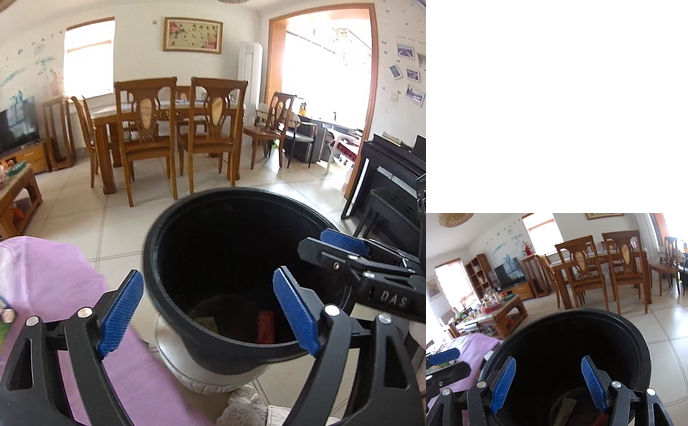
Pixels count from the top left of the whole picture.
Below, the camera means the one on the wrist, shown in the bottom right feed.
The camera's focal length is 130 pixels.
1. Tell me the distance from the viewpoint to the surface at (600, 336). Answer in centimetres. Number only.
26.8
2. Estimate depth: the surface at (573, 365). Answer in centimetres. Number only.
32.4
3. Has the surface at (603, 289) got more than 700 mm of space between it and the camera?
Yes.
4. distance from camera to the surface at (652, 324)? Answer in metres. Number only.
1.187
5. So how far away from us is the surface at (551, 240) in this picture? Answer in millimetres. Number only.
2932
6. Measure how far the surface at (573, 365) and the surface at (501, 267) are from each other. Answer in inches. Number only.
148.0
